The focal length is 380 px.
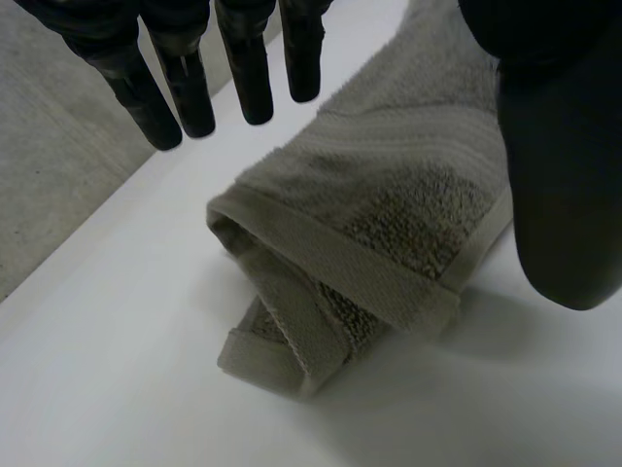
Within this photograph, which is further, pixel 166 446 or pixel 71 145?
pixel 71 145

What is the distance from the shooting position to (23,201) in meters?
0.514

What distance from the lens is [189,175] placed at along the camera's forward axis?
0.432m

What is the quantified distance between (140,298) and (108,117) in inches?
15.60

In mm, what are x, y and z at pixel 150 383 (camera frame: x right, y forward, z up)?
(-95, 222, -86)

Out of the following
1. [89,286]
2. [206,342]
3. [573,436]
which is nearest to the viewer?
[573,436]

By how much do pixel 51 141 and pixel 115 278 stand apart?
311mm

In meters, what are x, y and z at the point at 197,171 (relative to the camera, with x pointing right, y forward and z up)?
(-0.128, 0.427, 0.073)

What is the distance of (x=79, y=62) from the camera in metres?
0.535

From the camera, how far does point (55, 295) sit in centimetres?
40.0

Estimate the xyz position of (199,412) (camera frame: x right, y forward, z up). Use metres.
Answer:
(-0.057, 0.194, -0.090)

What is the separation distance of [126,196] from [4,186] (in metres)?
0.154

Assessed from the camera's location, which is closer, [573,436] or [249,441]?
[573,436]

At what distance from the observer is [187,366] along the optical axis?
0.715 ft

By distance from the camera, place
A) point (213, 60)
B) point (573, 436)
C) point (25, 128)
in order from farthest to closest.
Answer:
1. point (213, 60)
2. point (25, 128)
3. point (573, 436)

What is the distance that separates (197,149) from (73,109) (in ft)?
0.697

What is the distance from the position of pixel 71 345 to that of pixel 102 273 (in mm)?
86

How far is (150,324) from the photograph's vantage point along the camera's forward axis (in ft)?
0.858

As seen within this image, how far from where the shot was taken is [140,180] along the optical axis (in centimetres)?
53.8

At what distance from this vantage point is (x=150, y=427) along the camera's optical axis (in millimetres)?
201

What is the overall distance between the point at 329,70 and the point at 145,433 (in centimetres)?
45.5

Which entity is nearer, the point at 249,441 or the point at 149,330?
the point at 249,441

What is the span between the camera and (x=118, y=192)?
565 millimetres
